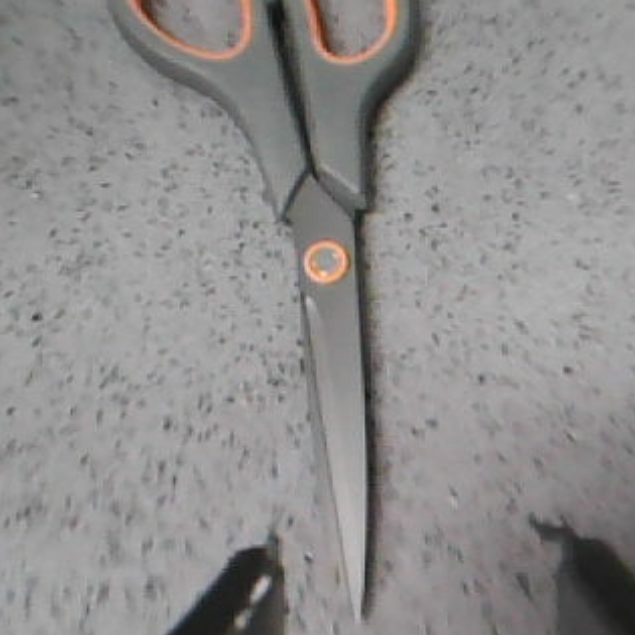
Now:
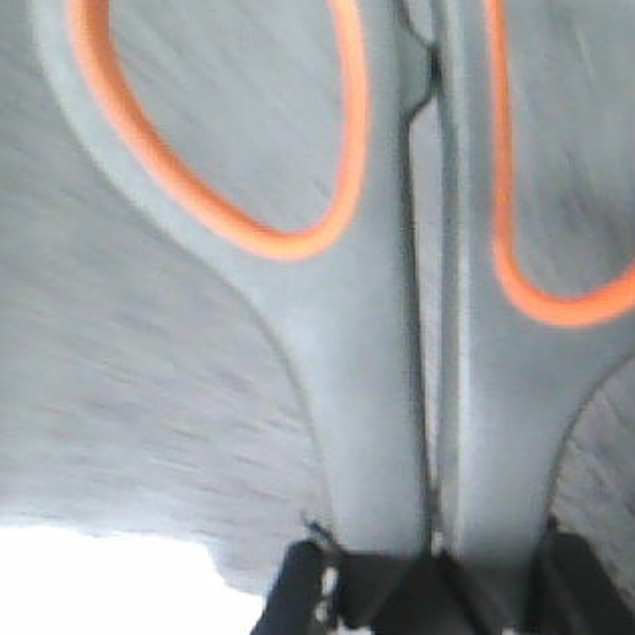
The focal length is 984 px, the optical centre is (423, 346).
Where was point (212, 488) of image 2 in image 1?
[96, 233]
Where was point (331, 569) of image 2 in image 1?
on the gripper
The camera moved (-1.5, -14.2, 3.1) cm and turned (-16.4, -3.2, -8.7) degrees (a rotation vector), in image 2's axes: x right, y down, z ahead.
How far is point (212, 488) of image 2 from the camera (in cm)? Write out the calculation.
Match in image 1: (96, 233)
Lens distortion: small
Without the rotation = (96, 233) rotated by (16.4, 3.2, 8.7) degrees = (176, -114)
Shift in y = -114 - 488 = -602 px
Pixels from centre = -114 - 346 = -460 px
Depth = (focal length * move down - pixels from centre * move ahead) / shift = (984 * (-14.2) - (-460) * 3.1) / (-602) = (-13972.8 - (-1426)) / (-602) = -12546.8 / (-602) = 20.8 cm
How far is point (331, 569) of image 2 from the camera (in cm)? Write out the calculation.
Match in image 1: it moves with the camera, so can't triangulate
Depth by eye: about 10.8 cm
